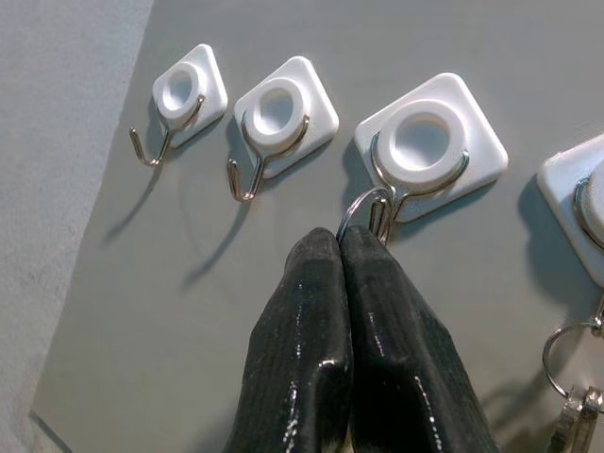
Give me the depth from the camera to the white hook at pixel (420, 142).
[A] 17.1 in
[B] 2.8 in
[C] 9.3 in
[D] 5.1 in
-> D
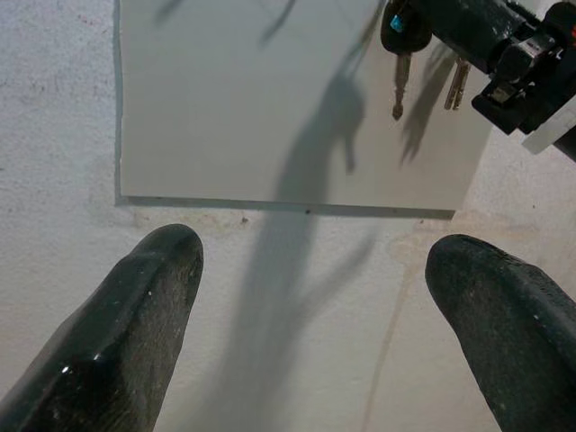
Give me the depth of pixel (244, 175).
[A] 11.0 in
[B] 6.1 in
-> A
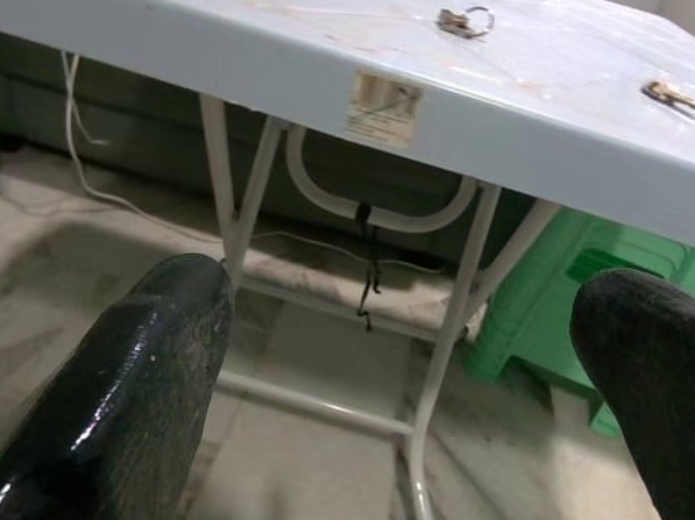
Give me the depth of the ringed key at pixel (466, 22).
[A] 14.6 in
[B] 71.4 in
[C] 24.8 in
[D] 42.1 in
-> A
